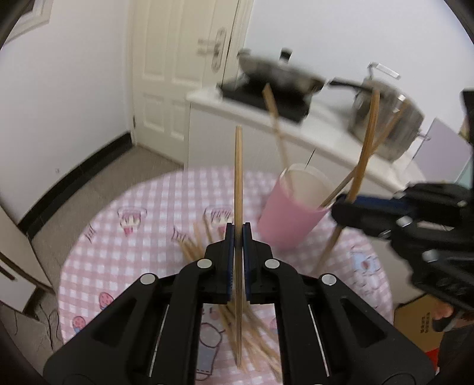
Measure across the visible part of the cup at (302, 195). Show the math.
Actual size ≈ 13.1 cm
Endpoints: (277, 247), (316, 168)
Size in the image = √((316 - 277)² + (247 - 168)²) = 88 px
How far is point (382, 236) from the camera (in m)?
0.075
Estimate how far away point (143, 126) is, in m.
1.370
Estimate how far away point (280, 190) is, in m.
0.224
